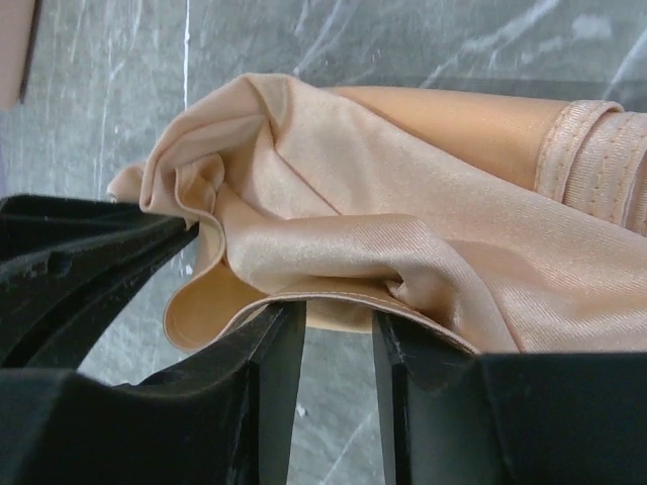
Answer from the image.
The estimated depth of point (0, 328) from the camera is 130 mm.
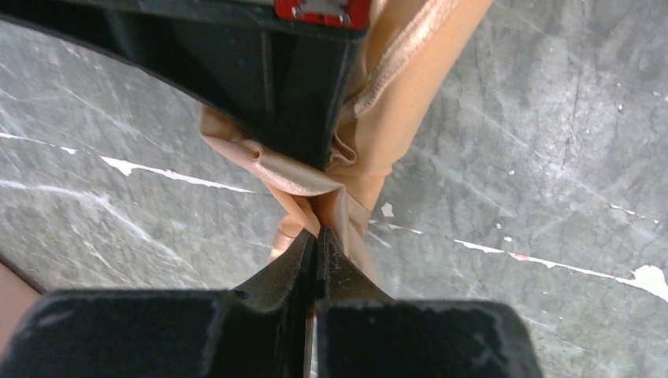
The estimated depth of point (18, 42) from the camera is 184 mm.
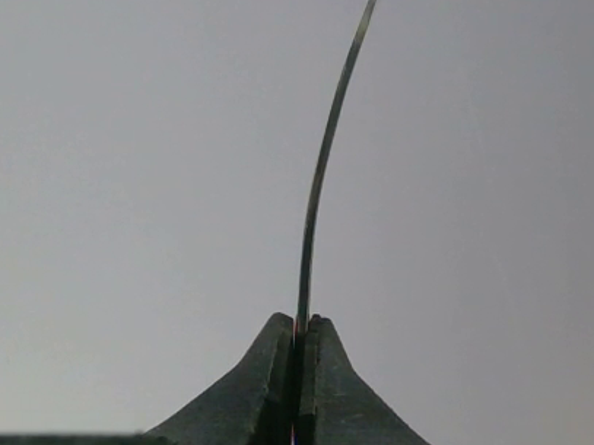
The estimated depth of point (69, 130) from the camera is 762 mm.
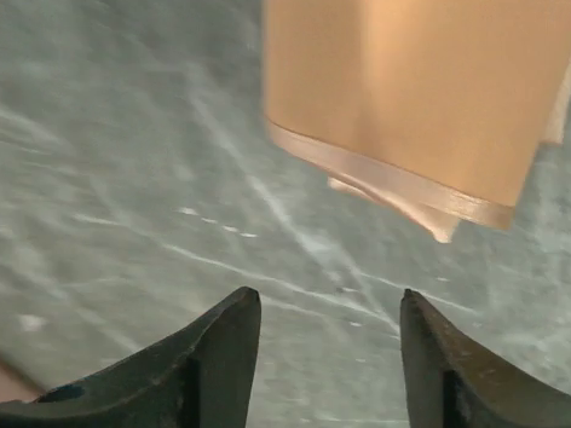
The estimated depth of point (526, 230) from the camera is 206 mm.
